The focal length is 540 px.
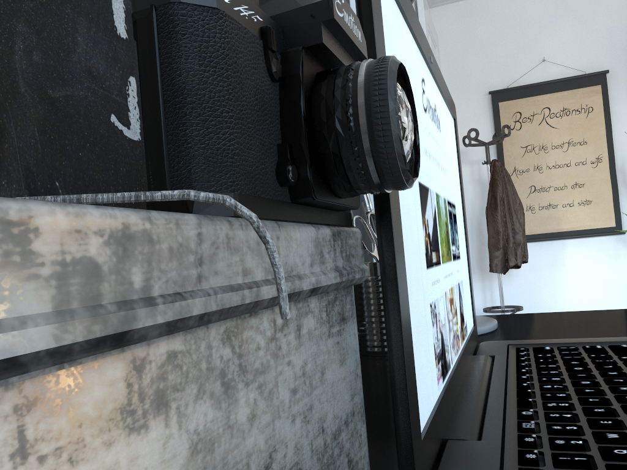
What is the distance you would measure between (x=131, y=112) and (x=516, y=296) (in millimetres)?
3817

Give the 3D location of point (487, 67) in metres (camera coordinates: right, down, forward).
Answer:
(1.30, -1.32, 4.04)

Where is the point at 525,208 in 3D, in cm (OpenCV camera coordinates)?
(153, -26, 393)

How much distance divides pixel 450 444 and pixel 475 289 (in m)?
3.93

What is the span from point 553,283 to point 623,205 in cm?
70

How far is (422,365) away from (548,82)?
409cm

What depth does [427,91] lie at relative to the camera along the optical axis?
44cm

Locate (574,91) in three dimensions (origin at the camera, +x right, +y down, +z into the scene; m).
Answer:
(1.83, -1.08, 3.80)

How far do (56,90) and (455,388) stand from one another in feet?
1.43

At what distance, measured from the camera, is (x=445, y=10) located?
4146mm

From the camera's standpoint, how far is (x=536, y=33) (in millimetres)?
3923

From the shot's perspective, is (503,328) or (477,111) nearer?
(503,328)

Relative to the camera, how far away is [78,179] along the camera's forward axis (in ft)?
1.68

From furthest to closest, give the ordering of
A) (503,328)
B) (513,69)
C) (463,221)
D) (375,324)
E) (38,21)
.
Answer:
(513,69), (503,328), (375,324), (463,221), (38,21)

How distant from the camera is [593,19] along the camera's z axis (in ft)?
12.4

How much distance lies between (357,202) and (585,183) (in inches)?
160

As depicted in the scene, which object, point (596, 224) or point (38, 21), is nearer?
point (38, 21)

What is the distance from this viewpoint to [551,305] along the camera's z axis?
3897mm

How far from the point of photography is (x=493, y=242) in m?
3.54

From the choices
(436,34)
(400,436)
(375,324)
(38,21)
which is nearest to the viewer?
(400,436)

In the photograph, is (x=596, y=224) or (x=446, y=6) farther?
(x=446, y=6)

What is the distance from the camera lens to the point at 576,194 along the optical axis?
3811mm

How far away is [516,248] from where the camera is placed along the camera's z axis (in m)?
3.50
